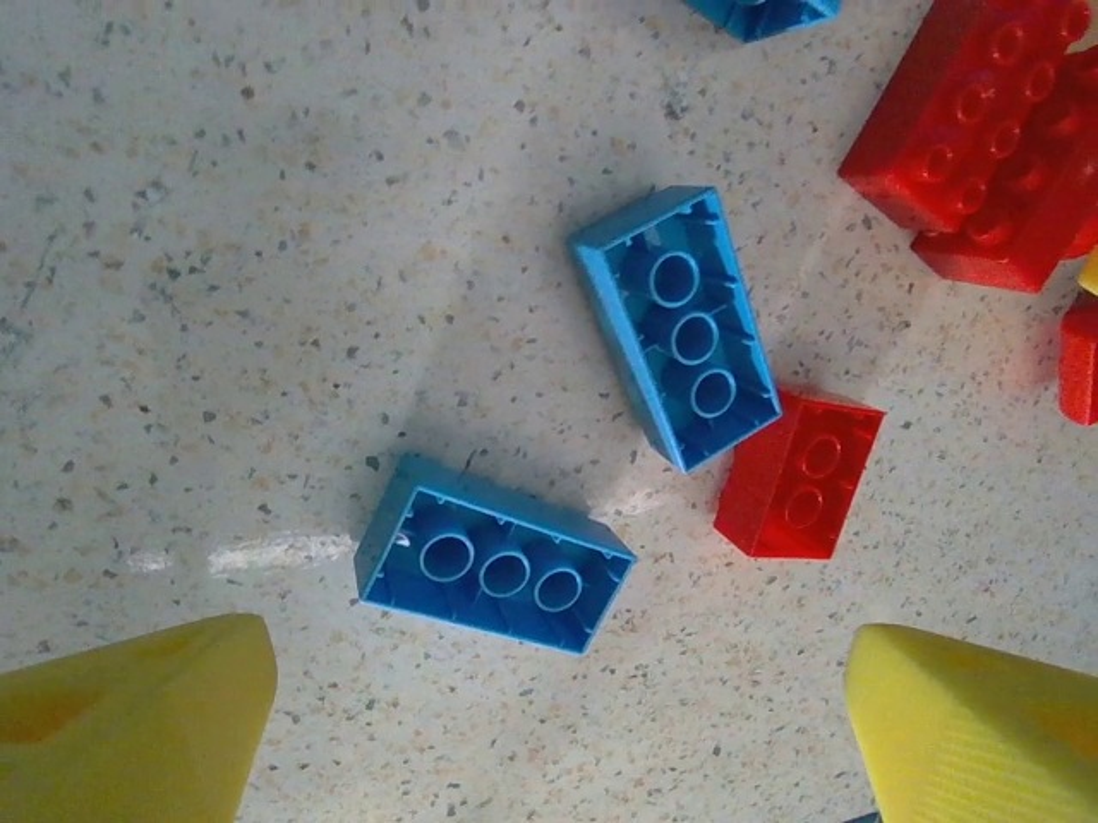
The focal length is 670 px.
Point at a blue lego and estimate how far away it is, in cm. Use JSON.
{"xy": [657, 261], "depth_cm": 15.2}
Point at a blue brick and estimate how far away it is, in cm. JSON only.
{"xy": [760, 24], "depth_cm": 15.6}
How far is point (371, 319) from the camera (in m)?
0.16
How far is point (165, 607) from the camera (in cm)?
16.1
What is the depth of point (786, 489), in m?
0.19
